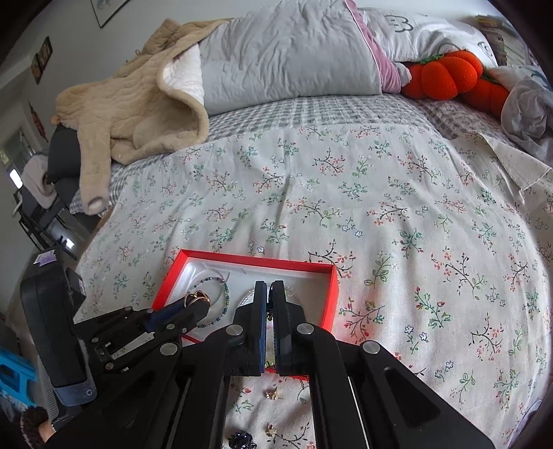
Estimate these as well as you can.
From the camera's viewpoint, the farther of point (265, 58) and point (188, 217) is point (265, 58).
Looking through the camera, point (244, 269) is about 0.21 metres away.
Along the camera's viewing axis, point (228, 220) is 0.33 metres out.
In this image, the depth of point (121, 117) is roughly 0.68 metres.
